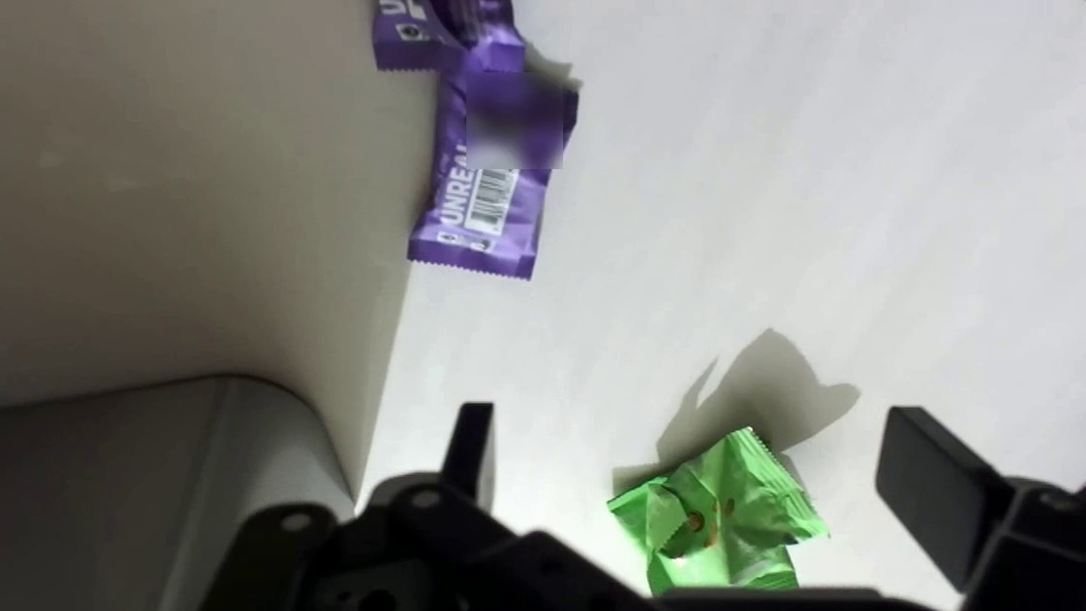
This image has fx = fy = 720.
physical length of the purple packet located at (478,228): 2.9 inches
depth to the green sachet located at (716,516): 13.2 inches
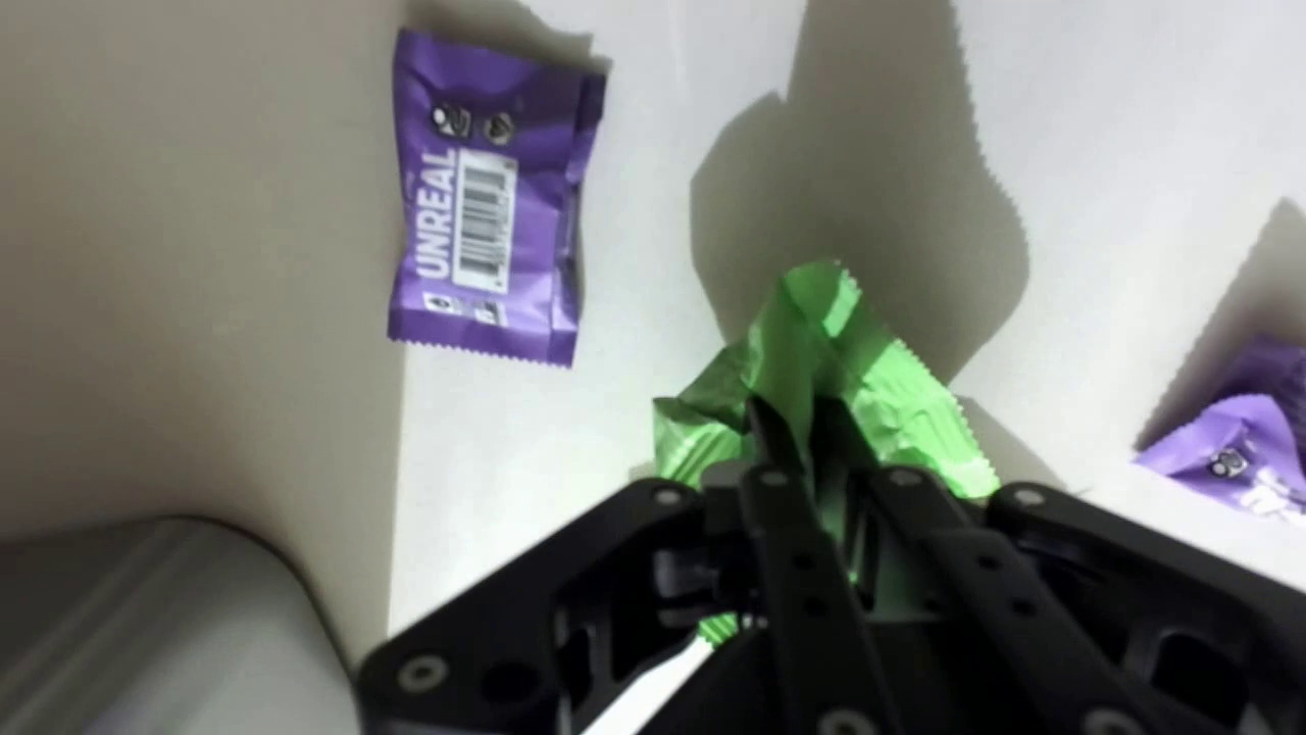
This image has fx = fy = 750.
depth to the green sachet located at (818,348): 6.4 inches
